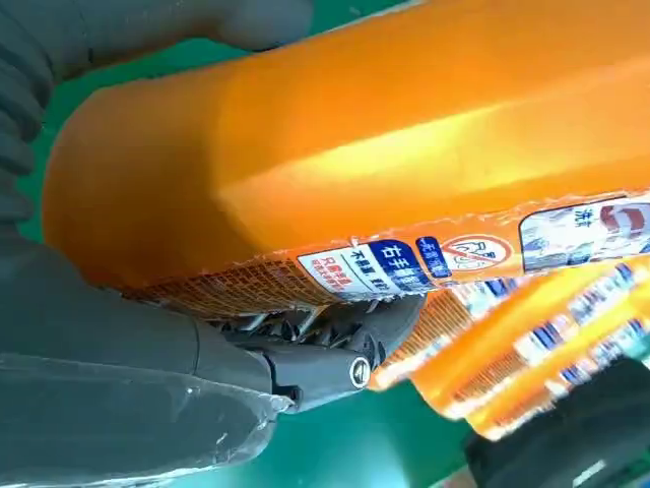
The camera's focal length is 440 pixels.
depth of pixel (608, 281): 315 mm.
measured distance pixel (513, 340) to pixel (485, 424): 137 mm.
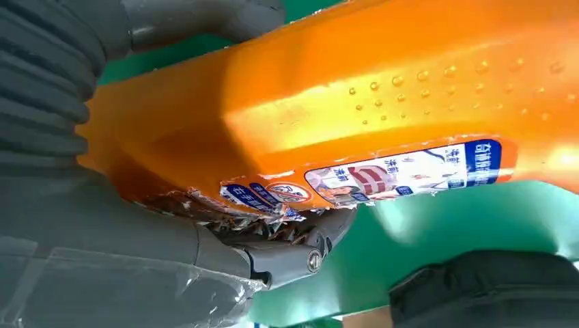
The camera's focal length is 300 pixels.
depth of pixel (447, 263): 284 mm.
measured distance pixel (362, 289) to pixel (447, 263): 95 mm.
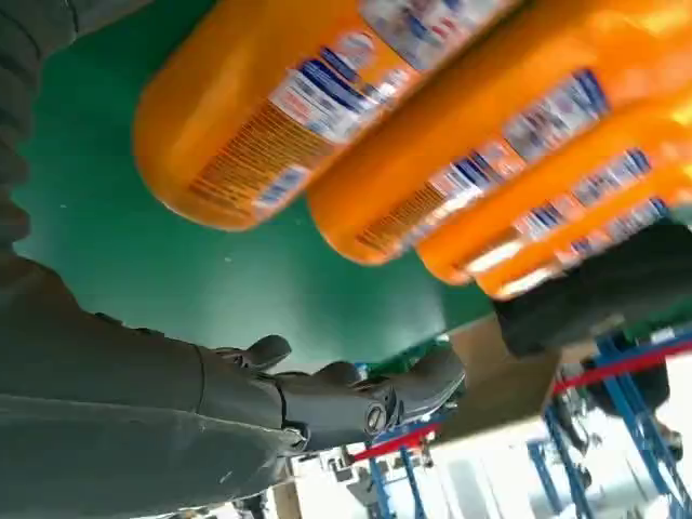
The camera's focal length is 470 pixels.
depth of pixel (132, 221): 340 mm.
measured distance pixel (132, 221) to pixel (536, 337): 603 mm.
